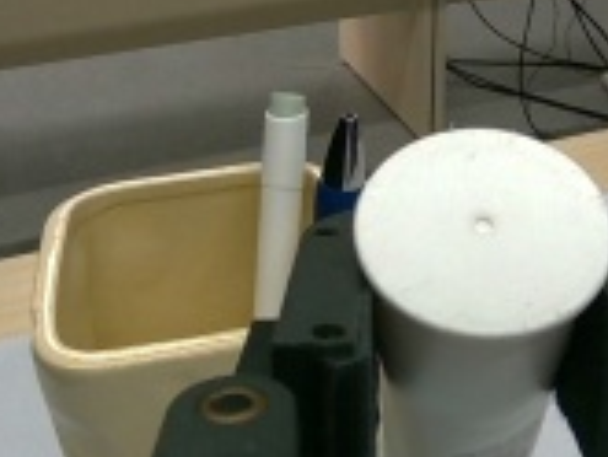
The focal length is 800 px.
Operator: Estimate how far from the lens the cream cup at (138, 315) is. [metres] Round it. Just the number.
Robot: 0.27
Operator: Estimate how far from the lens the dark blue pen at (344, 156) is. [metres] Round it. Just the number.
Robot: 0.18
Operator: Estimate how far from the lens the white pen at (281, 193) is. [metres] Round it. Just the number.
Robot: 0.23
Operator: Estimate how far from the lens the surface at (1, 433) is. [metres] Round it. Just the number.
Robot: 0.32
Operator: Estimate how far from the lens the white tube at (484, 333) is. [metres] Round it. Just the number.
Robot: 0.08
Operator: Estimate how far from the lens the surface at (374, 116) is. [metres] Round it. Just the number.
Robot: 2.01
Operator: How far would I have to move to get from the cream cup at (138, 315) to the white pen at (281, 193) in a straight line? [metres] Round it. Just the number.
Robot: 0.07
